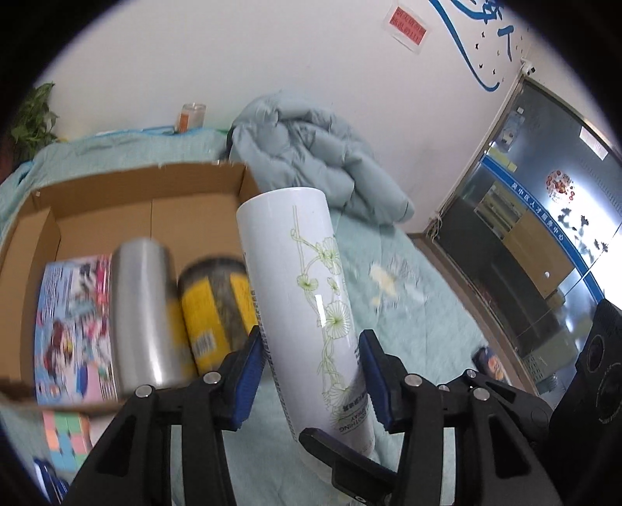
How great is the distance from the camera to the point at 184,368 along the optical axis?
16.4 centimetres

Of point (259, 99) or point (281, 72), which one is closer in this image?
point (259, 99)

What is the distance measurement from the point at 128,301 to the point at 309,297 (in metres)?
0.18

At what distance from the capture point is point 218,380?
0.242 feet

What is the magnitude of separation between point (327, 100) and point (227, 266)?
0.93 m

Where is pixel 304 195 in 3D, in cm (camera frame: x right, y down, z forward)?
(-0.4, -3.1, 9.7)

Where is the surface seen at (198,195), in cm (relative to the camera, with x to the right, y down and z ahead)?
(-20.8, -13.2, 38.6)

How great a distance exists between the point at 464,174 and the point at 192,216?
2.30 metres

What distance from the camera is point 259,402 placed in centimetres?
22.6

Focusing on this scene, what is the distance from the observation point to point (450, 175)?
68.03 inches

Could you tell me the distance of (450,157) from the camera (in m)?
1.52

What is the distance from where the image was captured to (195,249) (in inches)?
12.50

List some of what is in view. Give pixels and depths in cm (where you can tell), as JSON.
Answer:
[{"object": "crumpled grey-blue duvet", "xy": [311, 156], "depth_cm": 45.7}, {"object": "yellow-labelled jar", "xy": [214, 308], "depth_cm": 19.4}, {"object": "silver can", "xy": [142, 311], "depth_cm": 16.4}, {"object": "open cardboard box", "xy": [136, 187], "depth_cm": 30.6}, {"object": "colourful cube", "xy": [66, 436]}, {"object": "colourful book", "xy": [74, 323]}]

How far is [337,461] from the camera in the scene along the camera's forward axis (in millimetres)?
67

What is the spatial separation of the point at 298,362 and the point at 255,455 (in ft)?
0.61

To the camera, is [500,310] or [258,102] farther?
[500,310]

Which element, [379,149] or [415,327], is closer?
[415,327]

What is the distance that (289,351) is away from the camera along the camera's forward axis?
0.09 metres
